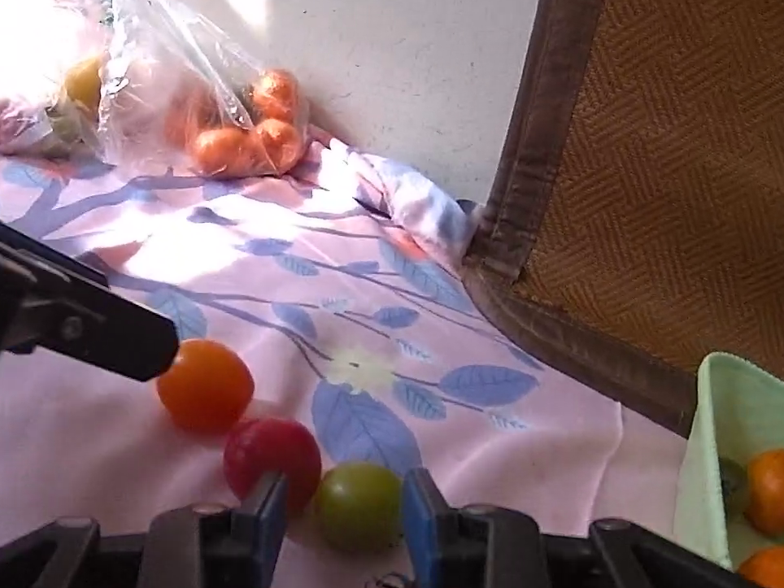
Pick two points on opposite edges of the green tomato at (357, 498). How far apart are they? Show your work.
Actual span ≈ 2.6 cm
Edges: (357, 461), (358, 552)
Span in the image = √((358 − 357)² + (552 − 461)²) = 91 px
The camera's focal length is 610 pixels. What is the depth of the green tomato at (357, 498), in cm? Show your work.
Depth = focal length × actual span / span in the image = 610 × 2.6 / 91 = 17.4 cm
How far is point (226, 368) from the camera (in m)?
0.187
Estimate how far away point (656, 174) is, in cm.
29.9
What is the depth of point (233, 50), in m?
0.367
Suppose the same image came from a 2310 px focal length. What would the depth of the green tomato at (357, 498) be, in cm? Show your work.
Depth = focal length × actual span / span in the image = 2310 × 2.6 / 91 = 66.0 cm
